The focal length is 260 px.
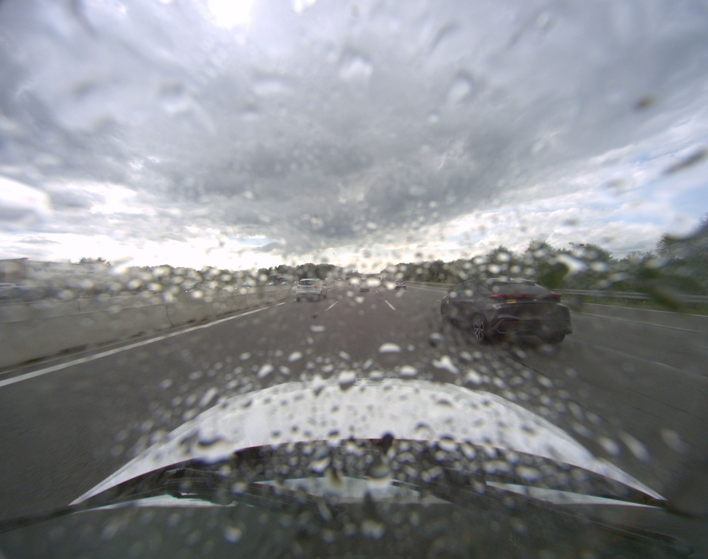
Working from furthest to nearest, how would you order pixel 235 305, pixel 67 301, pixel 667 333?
pixel 235 305
pixel 67 301
pixel 667 333

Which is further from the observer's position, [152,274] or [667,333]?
[152,274]

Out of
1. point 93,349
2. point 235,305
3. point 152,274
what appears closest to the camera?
point 93,349

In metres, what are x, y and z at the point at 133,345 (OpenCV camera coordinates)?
(-5.56, 1.65, 6.53)

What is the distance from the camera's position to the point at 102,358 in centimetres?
548

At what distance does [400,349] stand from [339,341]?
1552 mm

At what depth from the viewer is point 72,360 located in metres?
5.23

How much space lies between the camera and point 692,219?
52.7ft

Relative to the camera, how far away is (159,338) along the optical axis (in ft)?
24.0

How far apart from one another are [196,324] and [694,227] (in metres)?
26.4

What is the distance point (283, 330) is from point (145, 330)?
4.16 metres

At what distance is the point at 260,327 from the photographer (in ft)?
28.7

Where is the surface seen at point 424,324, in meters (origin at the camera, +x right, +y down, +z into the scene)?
(2.17, 1.54, 8.79)

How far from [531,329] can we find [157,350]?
25.3ft

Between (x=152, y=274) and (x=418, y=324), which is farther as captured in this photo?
(x=152, y=274)

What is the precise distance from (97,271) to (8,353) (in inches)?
1052

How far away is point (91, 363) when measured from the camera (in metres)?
5.31

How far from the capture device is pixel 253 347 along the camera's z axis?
235 inches

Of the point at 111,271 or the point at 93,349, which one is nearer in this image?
the point at 93,349

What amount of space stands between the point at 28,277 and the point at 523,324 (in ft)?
105

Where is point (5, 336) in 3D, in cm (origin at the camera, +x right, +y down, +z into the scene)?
(-674, 109, 505)

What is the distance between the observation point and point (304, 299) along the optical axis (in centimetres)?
1732

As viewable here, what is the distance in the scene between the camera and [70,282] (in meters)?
22.3
